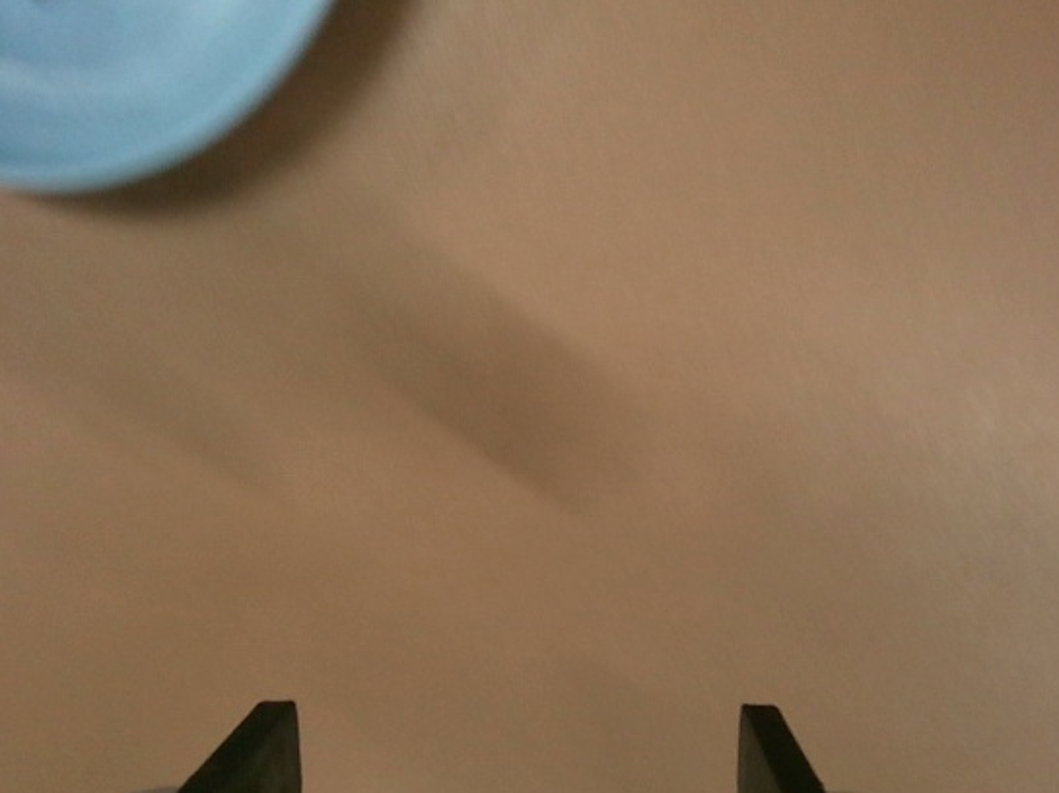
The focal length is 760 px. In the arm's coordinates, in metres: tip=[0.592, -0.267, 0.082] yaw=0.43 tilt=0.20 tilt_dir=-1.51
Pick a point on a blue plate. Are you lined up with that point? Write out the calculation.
Blue plate: pixel (74, 90)
Going straight down, the gripper lands at: (553, 577)
Offset right in the image ≈ -0.130 m
Offset up in the image ≈ 0.152 m
Image right, in the arm's axes = (cos(yaw), sin(yaw)) = (cos(0.43), sin(0.43)) = (0.909, 0.417)
Image up, in the arm's axes = (-sin(yaw), cos(yaw)) = (-0.417, 0.909)
Move = offset right × image right + offset up × image up = -0.130 × (0.909, 0.417) + 0.152 × (-0.417, 0.909) = (-0.182, 0.084) m
Goal = tip + move = (0.592, -0.267) + (-0.182, 0.084) = (0.410, -0.183) m
Distance to move = √((-0.182)² + 0.084²) = 0.200 m
Lined up (within 0.02 m)? 0.200 ≥ 0.02, so no
